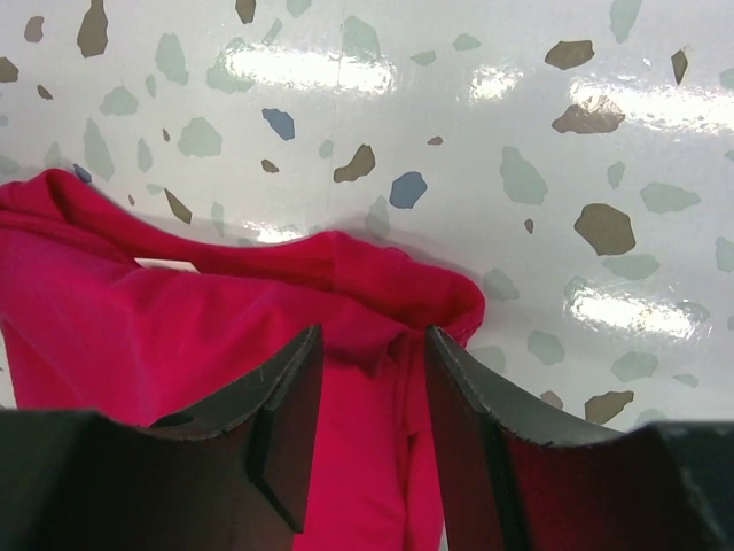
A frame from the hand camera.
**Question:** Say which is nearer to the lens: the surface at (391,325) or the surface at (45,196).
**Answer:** The surface at (391,325)

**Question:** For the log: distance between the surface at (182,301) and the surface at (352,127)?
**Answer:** Roughly 3.6 inches

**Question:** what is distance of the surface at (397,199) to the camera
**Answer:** Roughly 6.8 inches

